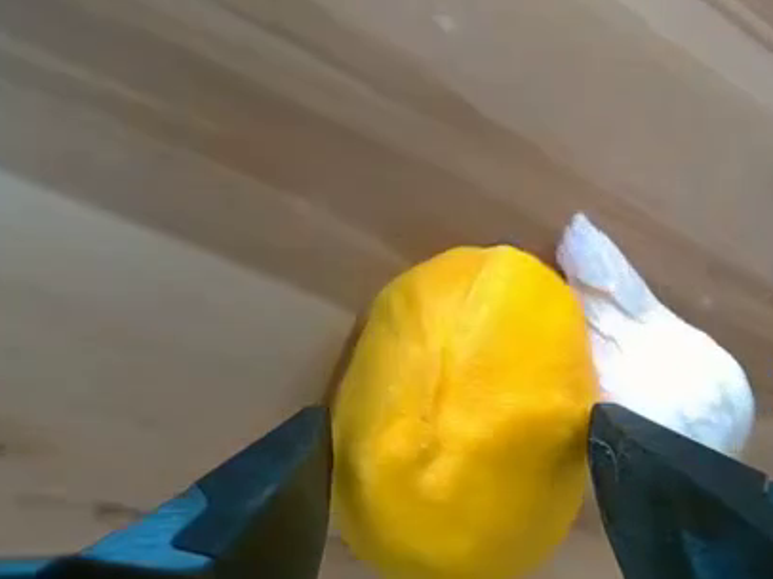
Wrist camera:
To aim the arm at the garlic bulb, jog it 4.1cm right and 0.5cm up.
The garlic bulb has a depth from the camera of 12.9cm.
